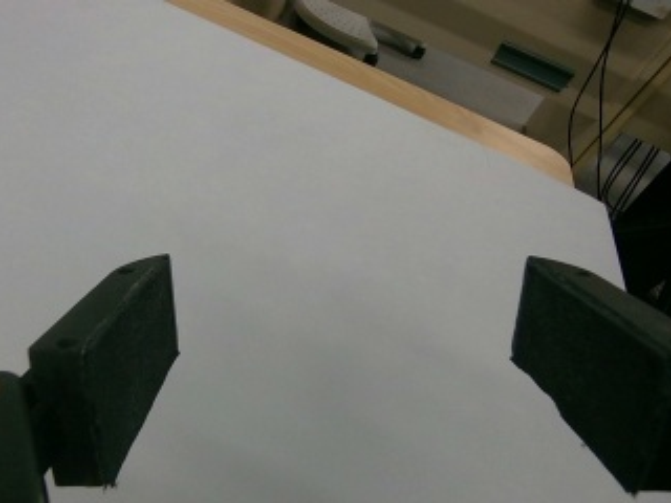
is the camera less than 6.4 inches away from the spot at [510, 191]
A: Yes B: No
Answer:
B
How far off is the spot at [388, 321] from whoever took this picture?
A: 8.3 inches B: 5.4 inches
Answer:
A
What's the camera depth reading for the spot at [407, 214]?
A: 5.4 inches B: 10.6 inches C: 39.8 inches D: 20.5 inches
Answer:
B
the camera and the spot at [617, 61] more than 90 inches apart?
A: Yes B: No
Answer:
B
